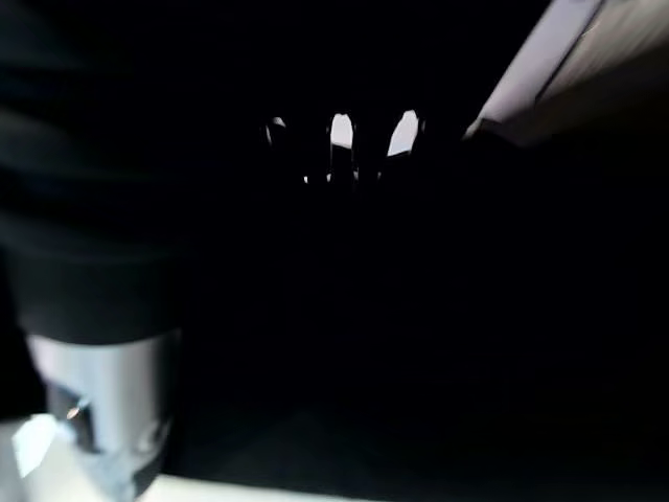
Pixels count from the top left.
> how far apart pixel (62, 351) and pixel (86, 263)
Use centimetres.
approx. 1.5 centimetres
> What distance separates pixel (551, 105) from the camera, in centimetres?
approx. 13.5 centimetres
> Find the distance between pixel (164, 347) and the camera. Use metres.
approx. 0.061 metres
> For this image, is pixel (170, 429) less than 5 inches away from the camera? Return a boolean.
true
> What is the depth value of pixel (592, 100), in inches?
approx. 5.1 inches
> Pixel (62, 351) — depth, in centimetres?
approx. 5.4 centimetres
